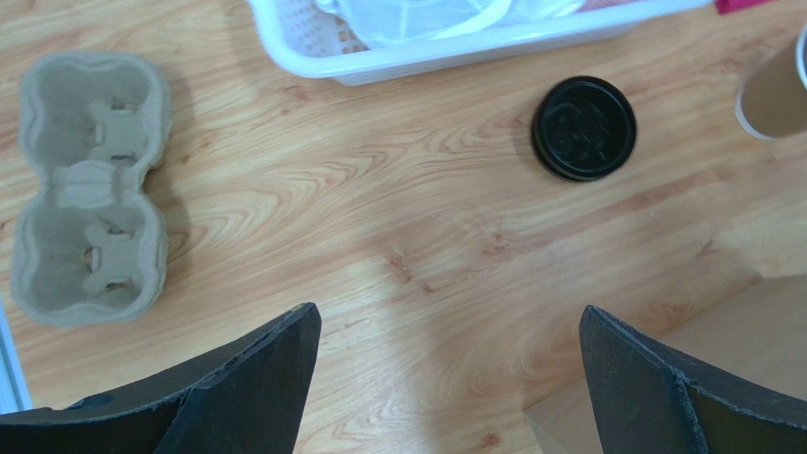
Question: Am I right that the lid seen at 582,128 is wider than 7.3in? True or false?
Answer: False.

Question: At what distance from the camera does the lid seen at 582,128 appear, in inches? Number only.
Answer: 16.1

